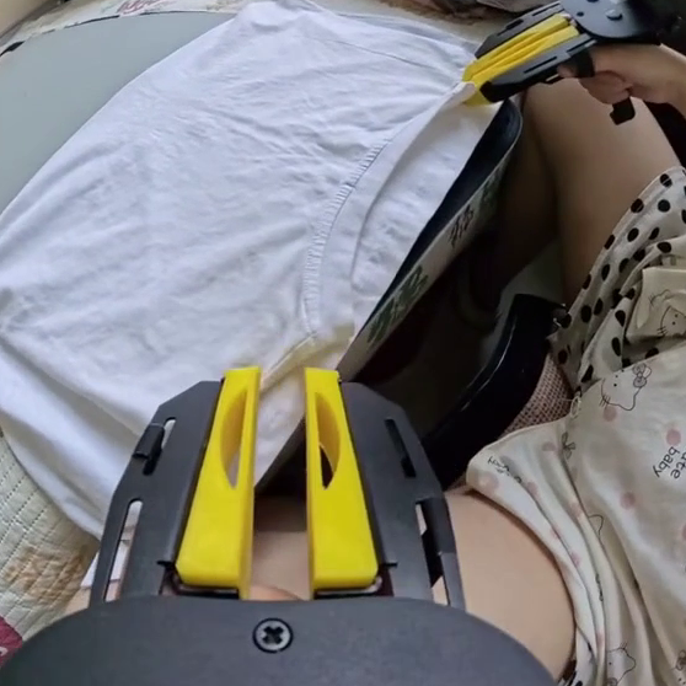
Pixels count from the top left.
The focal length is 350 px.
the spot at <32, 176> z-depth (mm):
411
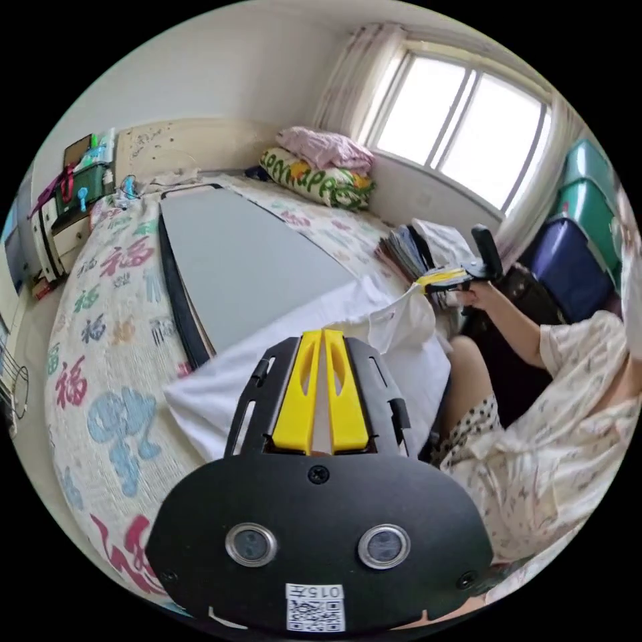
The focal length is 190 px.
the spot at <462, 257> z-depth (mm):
1011
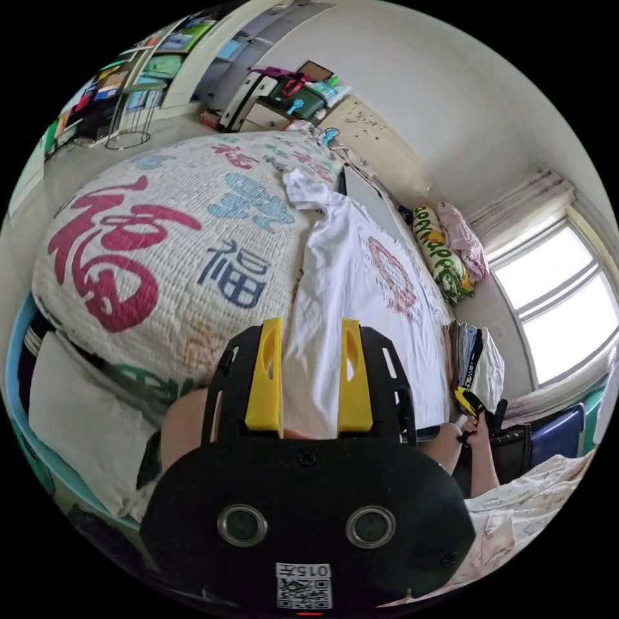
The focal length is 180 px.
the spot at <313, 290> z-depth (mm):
413
